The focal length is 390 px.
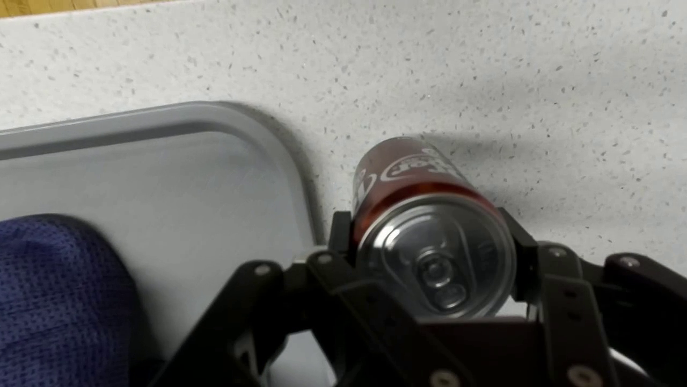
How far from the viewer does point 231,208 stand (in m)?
0.26

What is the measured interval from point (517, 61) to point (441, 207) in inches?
5.29

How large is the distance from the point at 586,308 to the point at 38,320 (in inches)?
11.11

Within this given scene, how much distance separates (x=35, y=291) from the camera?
23.4 centimetres

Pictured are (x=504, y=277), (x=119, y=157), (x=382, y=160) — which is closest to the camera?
(x=504, y=277)

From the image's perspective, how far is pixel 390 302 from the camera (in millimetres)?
92

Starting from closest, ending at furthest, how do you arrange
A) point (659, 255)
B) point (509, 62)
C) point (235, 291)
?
point (235, 291)
point (509, 62)
point (659, 255)

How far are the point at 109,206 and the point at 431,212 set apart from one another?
0.23 metres

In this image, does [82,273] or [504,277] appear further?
[82,273]

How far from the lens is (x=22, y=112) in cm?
23.8

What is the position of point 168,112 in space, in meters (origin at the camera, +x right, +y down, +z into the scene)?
(-0.100, -0.043, 0.220)

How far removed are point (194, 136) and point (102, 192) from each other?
7.6 centimetres

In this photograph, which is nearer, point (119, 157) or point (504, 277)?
point (504, 277)

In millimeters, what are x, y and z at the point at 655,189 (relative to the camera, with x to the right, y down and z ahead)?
(198, 0, 253)

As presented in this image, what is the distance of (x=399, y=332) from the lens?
0.08m

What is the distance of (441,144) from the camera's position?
0.796 ft

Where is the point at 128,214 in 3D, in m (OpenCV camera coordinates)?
(-0.147, 0.017, 0.263)

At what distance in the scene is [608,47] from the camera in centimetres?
21.9

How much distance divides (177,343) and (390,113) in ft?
0.80

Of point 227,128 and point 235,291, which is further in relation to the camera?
point 227,128

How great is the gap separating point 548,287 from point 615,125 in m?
0.19

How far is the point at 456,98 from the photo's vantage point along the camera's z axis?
0.758 feet

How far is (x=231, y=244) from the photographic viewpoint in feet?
0.89
